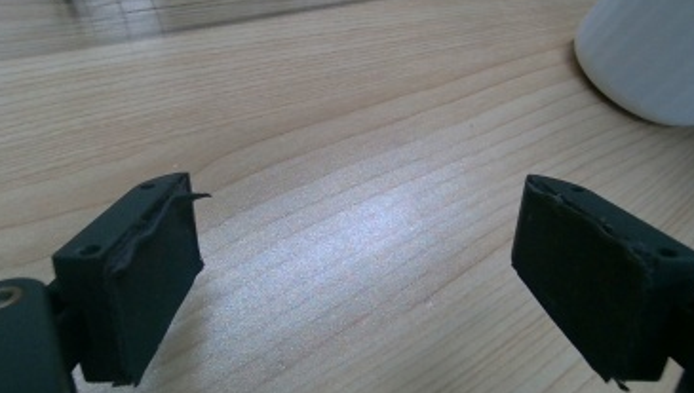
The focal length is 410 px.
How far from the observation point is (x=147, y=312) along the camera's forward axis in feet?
0.243

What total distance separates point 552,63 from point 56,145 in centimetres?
22.9

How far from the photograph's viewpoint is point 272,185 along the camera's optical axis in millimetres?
141

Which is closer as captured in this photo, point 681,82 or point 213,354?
point 213,354

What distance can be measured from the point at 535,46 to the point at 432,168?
0.118 metres

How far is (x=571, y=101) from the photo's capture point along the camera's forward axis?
0.209 m

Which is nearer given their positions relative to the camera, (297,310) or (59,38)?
(297,310)

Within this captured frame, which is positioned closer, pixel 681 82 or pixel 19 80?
pixel 19 80

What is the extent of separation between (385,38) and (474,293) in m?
0.126

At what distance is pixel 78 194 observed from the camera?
12.2 centimetres

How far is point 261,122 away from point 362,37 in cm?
7.4

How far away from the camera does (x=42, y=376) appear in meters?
0.048

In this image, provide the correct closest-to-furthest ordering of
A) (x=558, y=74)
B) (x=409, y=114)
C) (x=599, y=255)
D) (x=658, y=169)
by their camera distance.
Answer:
(x=599, y=255) → (x=409, y=114) → (x=658, y=169) → (x=558, y=74)

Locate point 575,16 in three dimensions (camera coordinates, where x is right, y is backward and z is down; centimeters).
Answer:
(13.9, -25.8, -11.0)

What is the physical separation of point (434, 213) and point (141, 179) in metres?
0.101

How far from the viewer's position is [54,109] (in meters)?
0.136

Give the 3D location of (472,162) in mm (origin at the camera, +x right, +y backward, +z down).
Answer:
(51, -170, -14)

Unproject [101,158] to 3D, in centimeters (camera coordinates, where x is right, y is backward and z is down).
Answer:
(-8.0, -13.0, -1.2)

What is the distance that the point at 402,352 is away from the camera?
12.2 cm

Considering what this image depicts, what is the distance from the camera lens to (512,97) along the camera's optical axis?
0.199m

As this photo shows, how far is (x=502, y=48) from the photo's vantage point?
8.64 inches

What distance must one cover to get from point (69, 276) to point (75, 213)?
6.8 cm

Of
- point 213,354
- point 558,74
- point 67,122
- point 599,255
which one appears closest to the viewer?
point 599,255
